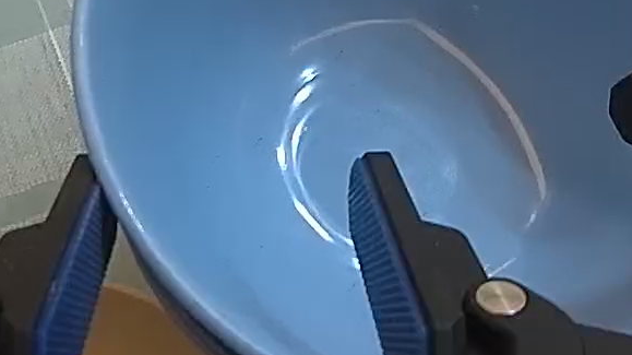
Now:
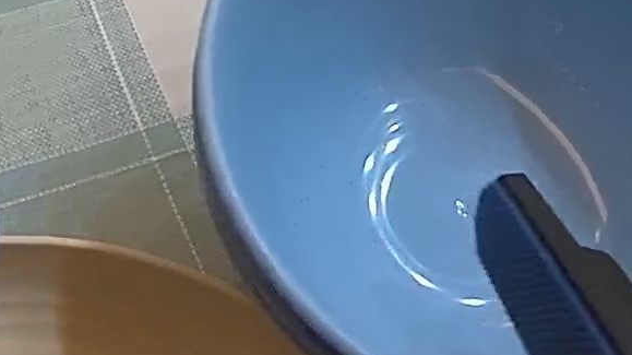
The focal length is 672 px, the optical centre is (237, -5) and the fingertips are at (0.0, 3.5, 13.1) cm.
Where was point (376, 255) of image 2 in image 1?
[299, 236]
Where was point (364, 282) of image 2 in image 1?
[284, 268]
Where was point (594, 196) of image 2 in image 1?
[533, 163]
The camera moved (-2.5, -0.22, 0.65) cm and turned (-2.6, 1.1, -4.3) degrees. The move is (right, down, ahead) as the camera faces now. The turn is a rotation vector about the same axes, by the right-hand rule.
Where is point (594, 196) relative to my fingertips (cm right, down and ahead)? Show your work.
Same point in image 1: (533, 163)
Lens distortion: too large to triangulate
Estimated depth ≈ 19.0 cm
Right of the camera ≈ 11.7 cm
Down from the camera ≈ 6.5 cm
From the fingertips = (right, down, depth) - fingertips = (11.7, 6.5, 19.0) - (0.0, 3.5, 13.1) = (11.7, 3.0, 5.9) cm
Between the fingers? no
